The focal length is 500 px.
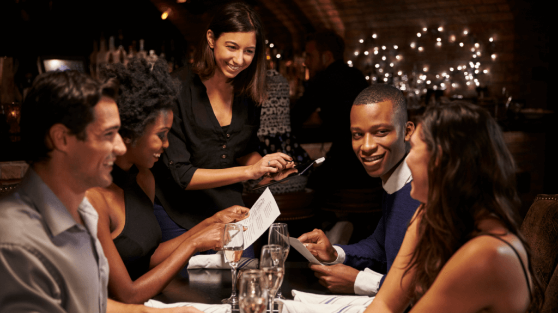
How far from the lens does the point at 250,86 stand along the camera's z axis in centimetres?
234

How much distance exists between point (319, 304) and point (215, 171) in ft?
2.94

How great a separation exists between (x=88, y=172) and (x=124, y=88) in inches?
24.8

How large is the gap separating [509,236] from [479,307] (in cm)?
18

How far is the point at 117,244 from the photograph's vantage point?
5.24 ft

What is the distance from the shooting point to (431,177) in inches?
47.2

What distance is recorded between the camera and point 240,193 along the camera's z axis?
7.88 feet

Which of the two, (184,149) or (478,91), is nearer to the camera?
(184,149)

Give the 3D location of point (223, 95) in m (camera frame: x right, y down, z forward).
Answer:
(-0.26, -0.28, 2.32)

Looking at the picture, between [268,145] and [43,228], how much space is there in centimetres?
224

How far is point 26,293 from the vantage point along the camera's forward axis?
0.97 m

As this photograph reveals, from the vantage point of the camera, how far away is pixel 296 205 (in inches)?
129

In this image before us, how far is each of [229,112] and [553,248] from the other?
1420 mm

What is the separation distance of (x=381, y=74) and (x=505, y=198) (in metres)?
6.49

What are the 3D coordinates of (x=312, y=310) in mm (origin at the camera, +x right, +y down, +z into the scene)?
(93, 426, 1390)

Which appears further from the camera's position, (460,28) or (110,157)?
(460,28)

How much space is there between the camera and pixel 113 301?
1.38m

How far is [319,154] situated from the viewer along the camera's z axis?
487 centimetres

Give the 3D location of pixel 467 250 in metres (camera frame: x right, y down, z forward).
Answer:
(0.42, 0.21, 1.13)

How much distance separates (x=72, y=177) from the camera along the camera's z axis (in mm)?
1073

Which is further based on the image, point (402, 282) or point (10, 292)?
point (402, 282)

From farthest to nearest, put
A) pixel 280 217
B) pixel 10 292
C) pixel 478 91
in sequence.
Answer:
1. pixel 478 91
2. pixel 280 217
3. pixel 10 292

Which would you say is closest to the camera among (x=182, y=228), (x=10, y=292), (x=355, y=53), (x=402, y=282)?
(x=10, y=292)
